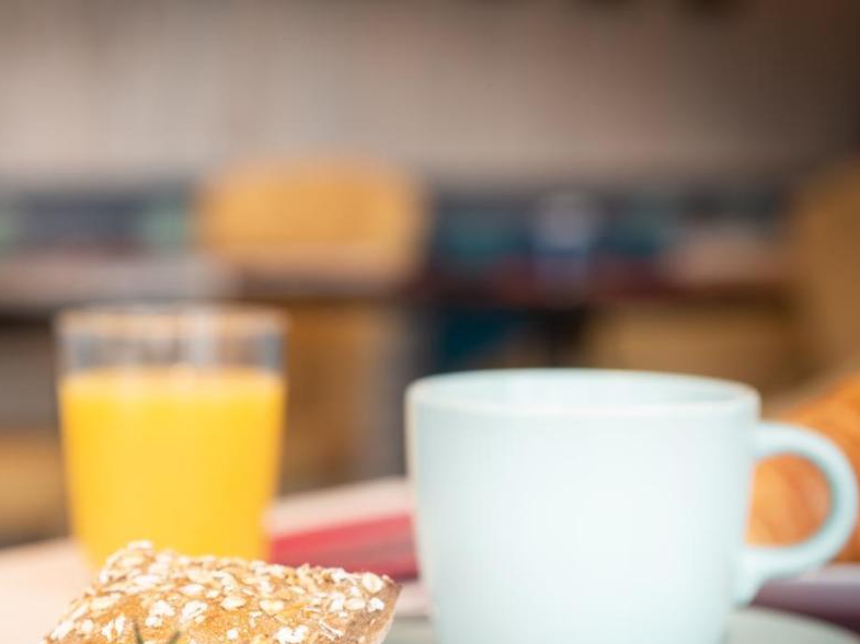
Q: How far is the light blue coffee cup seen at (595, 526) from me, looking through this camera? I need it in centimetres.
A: I'd say 65.0 centimetres.
